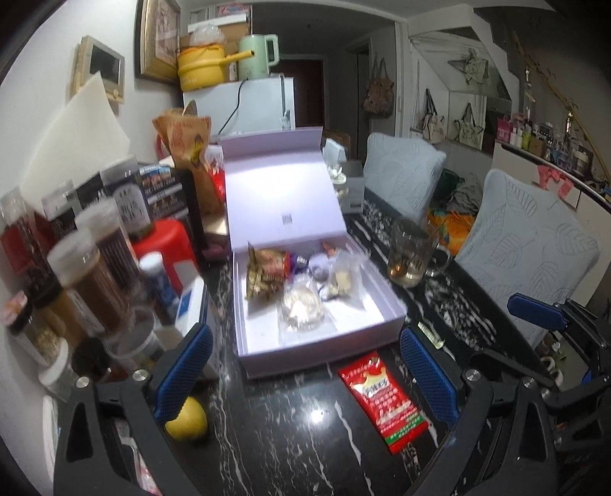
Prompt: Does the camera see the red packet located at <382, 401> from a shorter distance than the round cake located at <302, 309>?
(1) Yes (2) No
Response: (1) Yes

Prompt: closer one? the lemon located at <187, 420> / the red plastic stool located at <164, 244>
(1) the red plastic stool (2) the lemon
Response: (2) the lemon

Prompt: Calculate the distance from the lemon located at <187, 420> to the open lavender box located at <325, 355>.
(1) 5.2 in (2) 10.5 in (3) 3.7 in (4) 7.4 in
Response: (4) 7.4 in

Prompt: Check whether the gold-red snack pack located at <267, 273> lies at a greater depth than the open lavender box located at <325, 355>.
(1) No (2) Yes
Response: (2) Yes

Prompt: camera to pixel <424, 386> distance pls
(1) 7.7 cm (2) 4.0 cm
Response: (1) 7.7 cm

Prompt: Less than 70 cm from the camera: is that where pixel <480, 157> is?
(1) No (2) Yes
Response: (1) No

